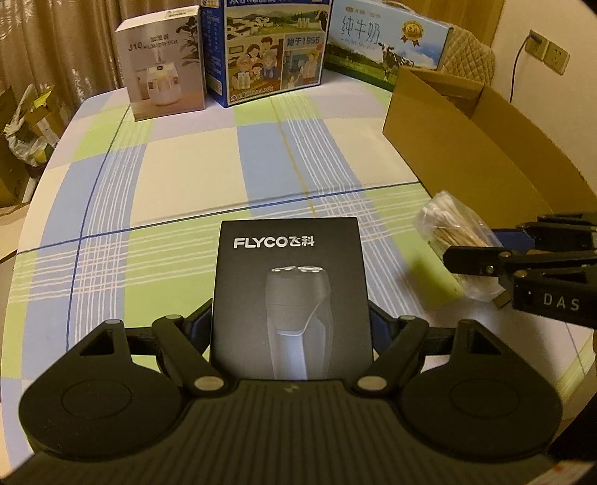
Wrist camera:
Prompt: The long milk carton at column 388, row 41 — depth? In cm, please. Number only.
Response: 46.6

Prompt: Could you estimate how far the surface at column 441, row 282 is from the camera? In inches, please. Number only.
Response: 10.6

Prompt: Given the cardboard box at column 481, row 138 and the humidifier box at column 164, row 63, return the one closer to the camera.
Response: cardboard box

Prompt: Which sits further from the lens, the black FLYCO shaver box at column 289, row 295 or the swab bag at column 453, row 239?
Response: swab bag

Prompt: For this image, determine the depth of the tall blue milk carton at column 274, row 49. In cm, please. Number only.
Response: 40.7

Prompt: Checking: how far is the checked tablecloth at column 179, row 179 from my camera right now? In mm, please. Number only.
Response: 336

